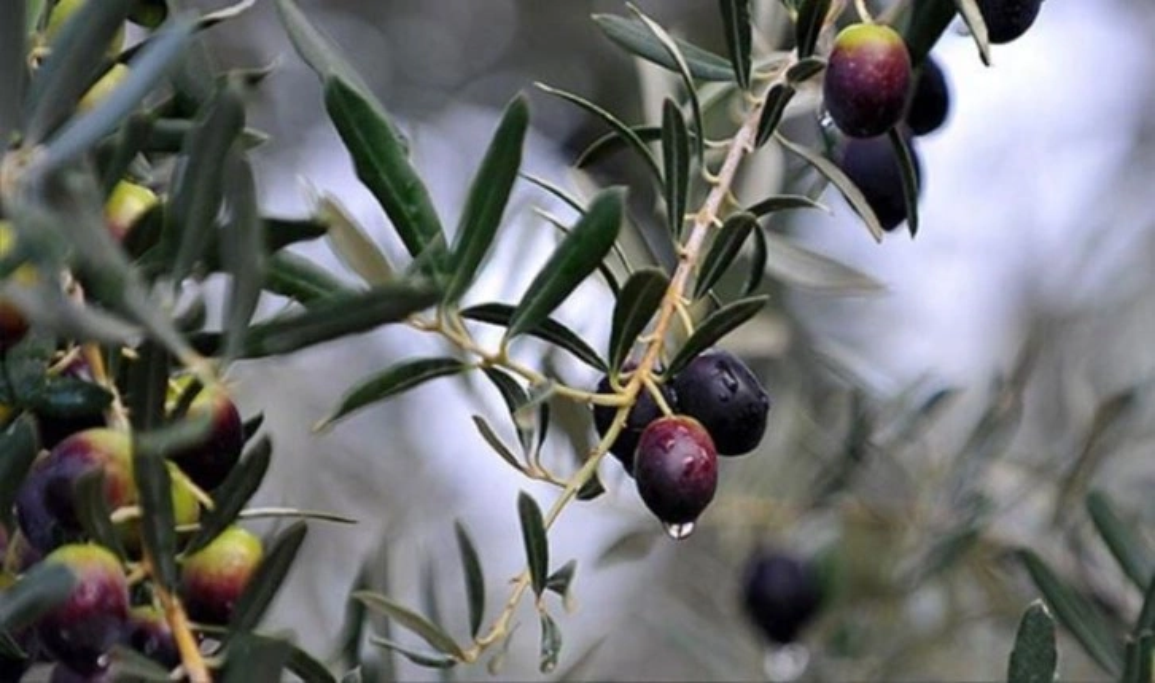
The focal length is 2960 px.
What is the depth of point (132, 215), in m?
0.58
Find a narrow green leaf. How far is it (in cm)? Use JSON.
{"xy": [487, 198], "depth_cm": 58.1}
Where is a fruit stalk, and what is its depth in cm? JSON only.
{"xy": [653, 346], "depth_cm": 60.9}
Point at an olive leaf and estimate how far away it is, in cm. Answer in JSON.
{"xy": [570, 261], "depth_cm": 57.3}
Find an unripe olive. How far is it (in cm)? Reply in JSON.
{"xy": [220, 575], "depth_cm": 57.7}
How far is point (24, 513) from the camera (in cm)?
57.1
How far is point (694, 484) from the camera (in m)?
0.60
